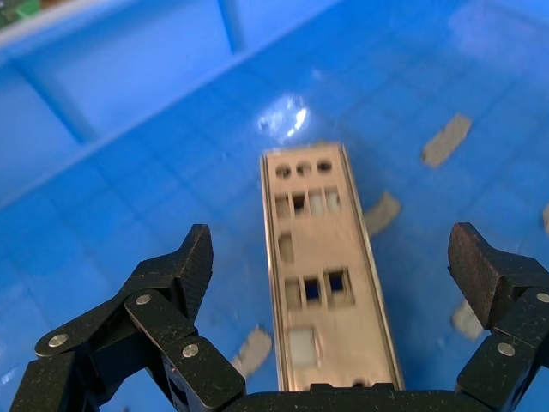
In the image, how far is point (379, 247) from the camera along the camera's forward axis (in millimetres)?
183

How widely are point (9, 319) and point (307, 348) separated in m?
0.147

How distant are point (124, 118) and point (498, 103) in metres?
0.235

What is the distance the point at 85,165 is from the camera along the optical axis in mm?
232

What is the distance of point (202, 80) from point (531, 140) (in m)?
0.211

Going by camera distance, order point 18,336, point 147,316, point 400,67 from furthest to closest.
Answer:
point 400,67
point 18,336
point 147,316

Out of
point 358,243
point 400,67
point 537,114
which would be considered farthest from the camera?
point 400,67

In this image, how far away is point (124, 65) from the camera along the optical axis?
22.2 centimetres

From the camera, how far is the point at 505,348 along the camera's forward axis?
0.078m

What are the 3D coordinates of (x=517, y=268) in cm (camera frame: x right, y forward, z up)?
(7.7, 11.2, -2.0)

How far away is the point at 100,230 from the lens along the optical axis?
0.207 m

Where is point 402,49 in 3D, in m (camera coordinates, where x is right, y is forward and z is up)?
(0.092, 0.261, 0.112)

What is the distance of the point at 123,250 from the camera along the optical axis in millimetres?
199

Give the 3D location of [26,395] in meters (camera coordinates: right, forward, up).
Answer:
(-0.050, 0.078, -0.038)

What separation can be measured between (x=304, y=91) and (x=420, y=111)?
7.6 centimetres

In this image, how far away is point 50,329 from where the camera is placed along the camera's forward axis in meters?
0.181

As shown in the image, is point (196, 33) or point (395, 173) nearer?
point (395, 173)

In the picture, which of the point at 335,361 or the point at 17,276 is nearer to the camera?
the point at 335,361

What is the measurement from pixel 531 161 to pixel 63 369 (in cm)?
23.1

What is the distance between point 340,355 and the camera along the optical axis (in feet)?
0.429

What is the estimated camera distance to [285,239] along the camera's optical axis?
163mm

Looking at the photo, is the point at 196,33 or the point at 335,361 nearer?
the point at 335,361

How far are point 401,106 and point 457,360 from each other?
15.2 centimetres
